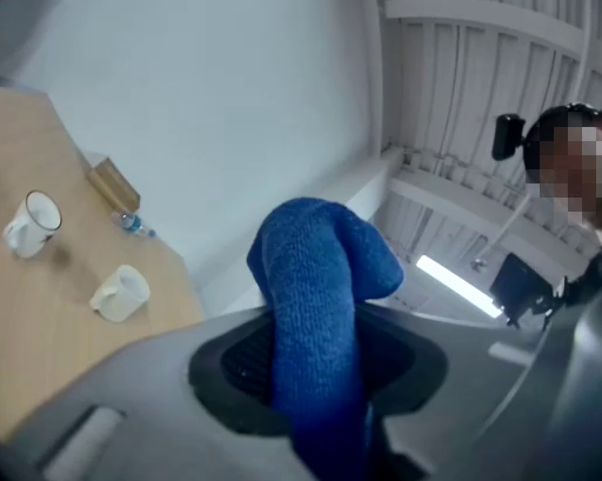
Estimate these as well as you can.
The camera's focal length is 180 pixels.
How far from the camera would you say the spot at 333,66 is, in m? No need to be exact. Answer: 0.78
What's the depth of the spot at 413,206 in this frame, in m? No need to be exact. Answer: 2.02
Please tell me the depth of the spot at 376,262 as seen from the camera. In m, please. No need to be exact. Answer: 0.10
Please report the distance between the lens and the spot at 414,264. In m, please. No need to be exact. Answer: 2.76
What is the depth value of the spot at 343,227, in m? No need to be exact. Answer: 0.10
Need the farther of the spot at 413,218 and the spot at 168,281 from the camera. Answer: spot at 413,218
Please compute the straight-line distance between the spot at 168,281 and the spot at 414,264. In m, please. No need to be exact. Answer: 3.28
